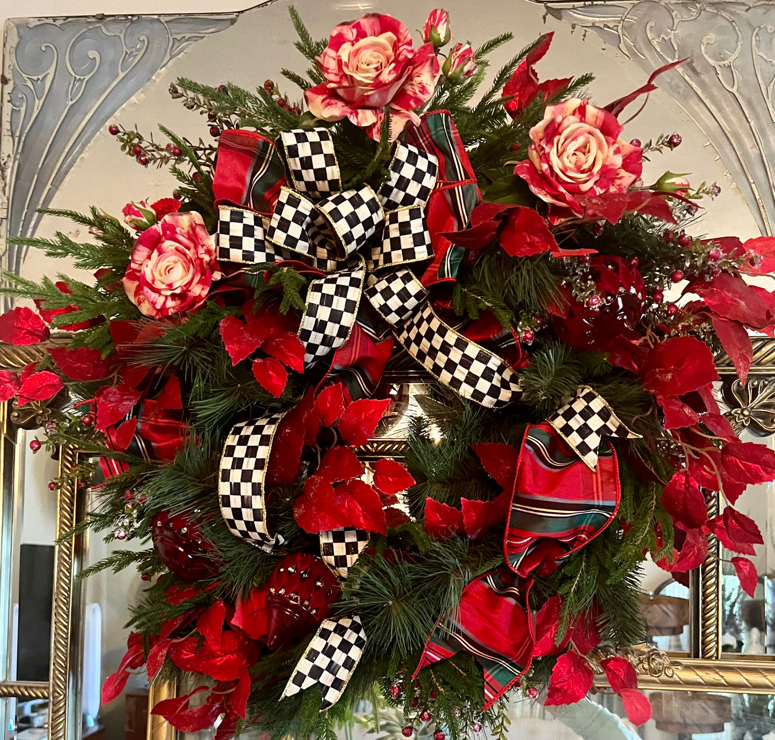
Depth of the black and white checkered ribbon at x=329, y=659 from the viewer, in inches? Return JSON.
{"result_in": 30.4}
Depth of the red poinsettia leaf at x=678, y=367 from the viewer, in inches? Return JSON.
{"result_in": 28.9}
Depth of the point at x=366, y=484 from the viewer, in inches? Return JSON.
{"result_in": 30.7}
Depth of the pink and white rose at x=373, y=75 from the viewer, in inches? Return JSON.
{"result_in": 29.4}
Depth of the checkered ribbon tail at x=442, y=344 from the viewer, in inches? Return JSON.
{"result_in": 30.4}
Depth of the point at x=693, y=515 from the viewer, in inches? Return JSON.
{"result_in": 28.8}
